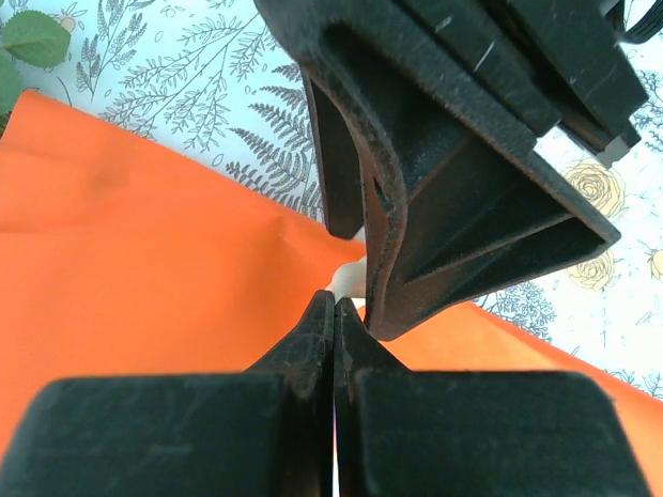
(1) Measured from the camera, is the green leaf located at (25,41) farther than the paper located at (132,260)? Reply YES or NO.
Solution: YES
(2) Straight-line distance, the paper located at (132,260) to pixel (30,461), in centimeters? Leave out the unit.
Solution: 17.7
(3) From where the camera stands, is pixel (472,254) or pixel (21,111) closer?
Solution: pixel (472,254)
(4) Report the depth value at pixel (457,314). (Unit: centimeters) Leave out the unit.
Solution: 19.6
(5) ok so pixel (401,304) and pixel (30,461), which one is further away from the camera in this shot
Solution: pixel (401,304)
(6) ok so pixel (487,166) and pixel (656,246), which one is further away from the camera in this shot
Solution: pixel (656,246)
